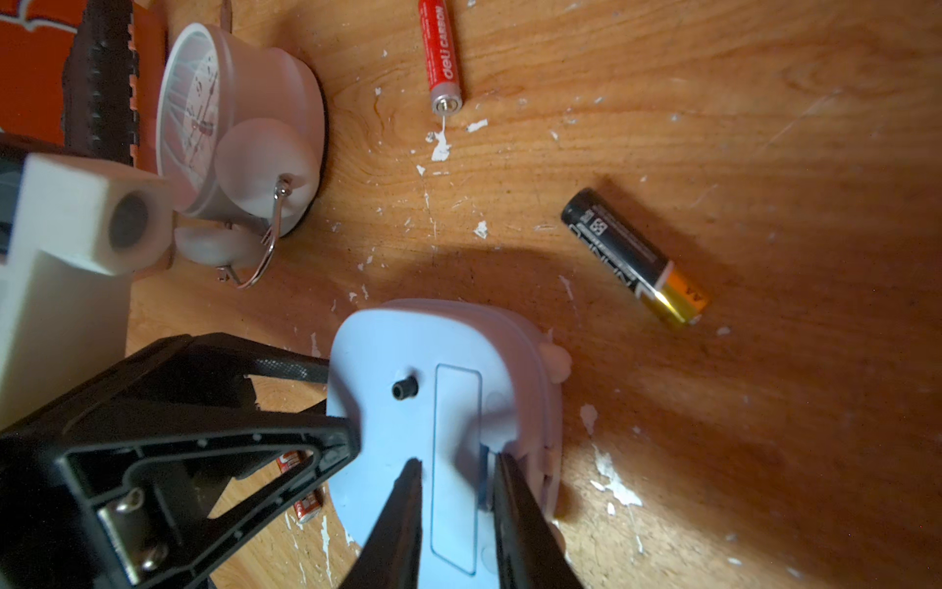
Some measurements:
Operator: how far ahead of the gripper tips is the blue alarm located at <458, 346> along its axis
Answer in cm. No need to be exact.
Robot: Roughly 2 cm.
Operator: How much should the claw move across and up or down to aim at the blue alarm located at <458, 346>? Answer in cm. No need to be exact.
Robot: 0 cm to the left and 3 cm up to line up with the blue alarm located at <458, 346>.
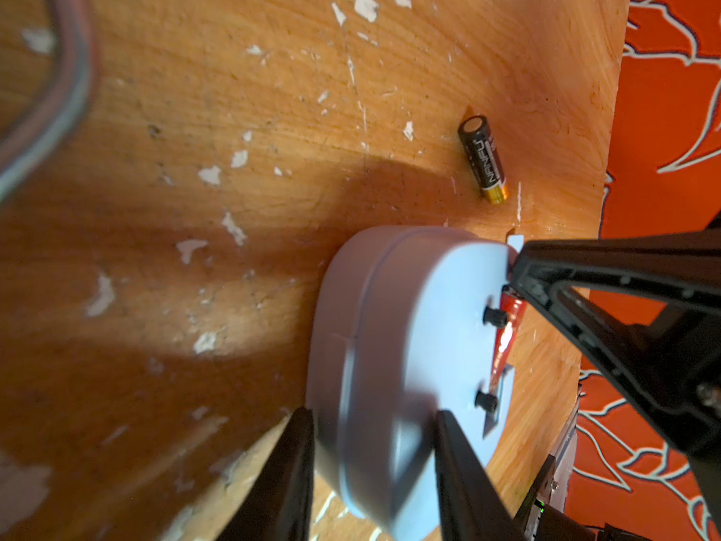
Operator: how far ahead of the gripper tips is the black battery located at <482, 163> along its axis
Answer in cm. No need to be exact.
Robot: Roughly 10 cm.
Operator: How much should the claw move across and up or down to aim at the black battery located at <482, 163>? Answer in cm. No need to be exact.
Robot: 5 cm to the right and 5 cm up to line up with the black battery located at <482, 163>.
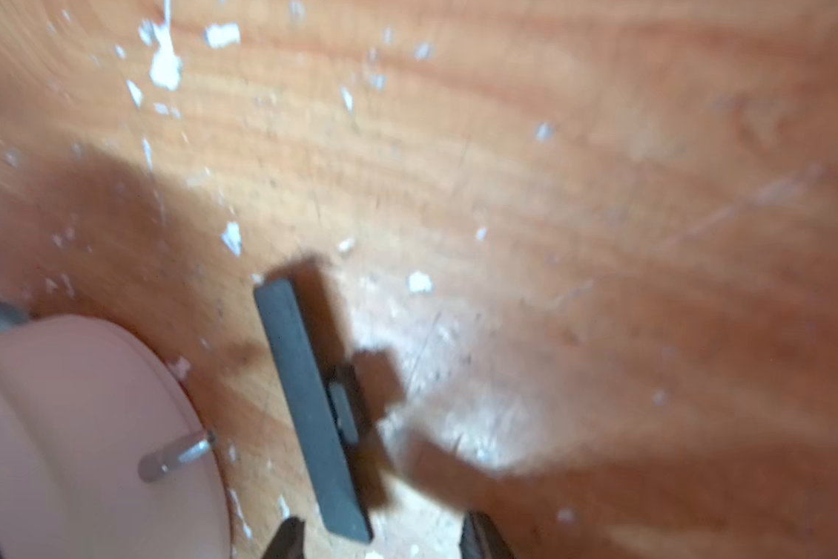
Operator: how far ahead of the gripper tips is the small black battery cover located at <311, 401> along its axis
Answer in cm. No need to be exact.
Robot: Roughly 2 cm.
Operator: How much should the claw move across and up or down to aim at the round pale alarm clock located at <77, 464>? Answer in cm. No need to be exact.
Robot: 7 cm to the left and 0 cm up to line up with the round pale alarm clock located at <77, 464>.
